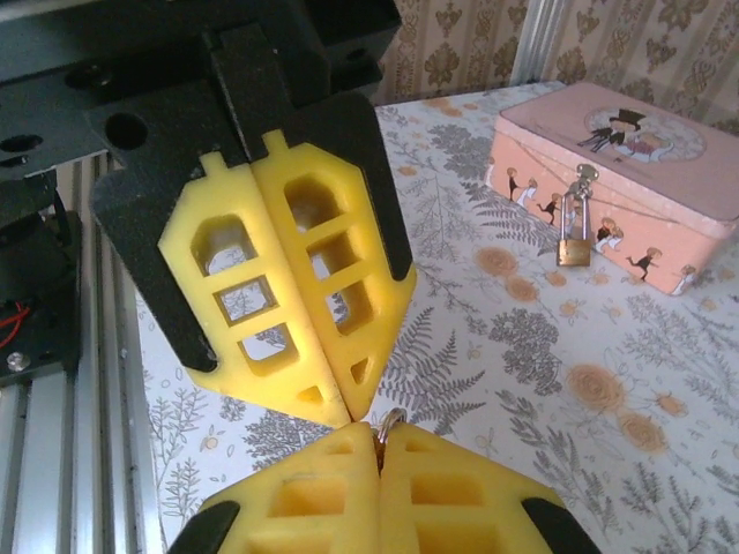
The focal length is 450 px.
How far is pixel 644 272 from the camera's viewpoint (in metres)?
0.420

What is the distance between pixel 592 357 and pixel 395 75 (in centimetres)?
57.3

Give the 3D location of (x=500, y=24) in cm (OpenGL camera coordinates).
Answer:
(21.8, 43.1, -76.4)

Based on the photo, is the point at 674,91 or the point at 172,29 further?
the point at 674,91

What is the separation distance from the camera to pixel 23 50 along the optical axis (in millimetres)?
64

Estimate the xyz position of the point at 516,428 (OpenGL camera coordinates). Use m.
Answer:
(0.100, -0.106, -0.313)

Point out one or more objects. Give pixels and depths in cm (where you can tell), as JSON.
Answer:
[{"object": "ring", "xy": [389, 419]}, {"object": "padlock", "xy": [574, 241], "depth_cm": 42.6}, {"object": "tin", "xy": [658, 189], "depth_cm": 38.5}]

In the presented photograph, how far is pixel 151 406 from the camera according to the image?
1.027 feet

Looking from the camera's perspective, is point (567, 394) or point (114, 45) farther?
point (567, 394)

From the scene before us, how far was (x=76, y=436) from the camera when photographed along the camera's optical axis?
0.296 m

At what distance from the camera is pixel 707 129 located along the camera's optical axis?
471 millimetres

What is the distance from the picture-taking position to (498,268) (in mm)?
431

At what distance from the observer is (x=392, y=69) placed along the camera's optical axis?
737mm

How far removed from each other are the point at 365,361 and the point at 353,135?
0.048 m

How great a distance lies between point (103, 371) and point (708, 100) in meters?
0.752

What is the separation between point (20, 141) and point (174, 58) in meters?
0.033

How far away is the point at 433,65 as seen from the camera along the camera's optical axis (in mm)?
763

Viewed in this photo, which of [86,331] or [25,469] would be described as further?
[86,331]
